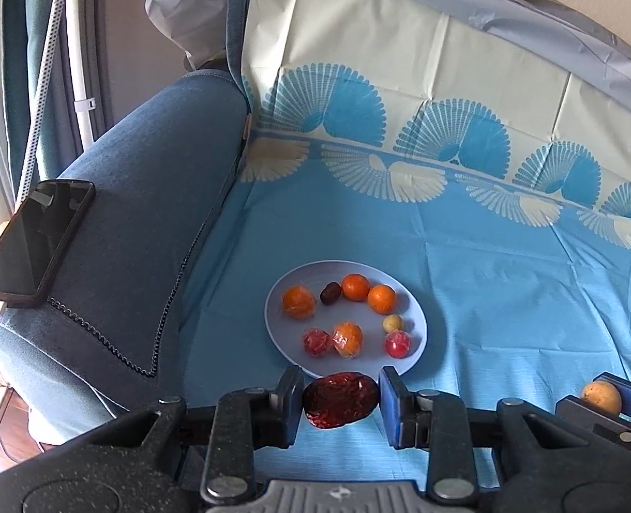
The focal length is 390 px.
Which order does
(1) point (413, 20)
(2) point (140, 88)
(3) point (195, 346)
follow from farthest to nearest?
1. (2) point (140, 88)
2. (1) point (413, 20)
3. (3) point (195, 346)

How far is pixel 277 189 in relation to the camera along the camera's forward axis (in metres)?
0.680

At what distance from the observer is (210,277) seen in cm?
48.4

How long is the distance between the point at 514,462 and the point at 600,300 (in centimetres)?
67.4

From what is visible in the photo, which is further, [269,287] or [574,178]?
[574,178]

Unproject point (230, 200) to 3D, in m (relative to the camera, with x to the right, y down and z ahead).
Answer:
(-0.143, -0.094, 0.635)

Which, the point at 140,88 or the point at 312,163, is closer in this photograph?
the point at 312,163

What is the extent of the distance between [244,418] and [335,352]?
1.138 feet

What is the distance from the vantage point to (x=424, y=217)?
669 millimetres

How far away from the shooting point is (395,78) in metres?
0.705

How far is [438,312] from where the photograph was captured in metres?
0.498

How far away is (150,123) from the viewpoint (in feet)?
1.620

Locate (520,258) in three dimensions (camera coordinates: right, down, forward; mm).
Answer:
(359, 0, 612)

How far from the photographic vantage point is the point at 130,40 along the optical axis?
2.729ft

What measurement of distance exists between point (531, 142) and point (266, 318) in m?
0.712

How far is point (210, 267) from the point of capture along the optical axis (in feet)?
1.641

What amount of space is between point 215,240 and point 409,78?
1.628ft

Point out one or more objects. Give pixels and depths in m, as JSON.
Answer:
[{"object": "cloth-covered backrest", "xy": [458, 92], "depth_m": 0.709}, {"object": "black phone", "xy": [36, 242], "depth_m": 0.274}, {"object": "dark date", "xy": [330, 292], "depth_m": 0.482}, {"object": "blue sofa armrest", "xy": [148, 185], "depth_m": 0.403}, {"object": "pale blue plate", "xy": [277, 317], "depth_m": 0.441}, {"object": "dark red wrinkled fruit", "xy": [337, 401], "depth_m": 0.132}]
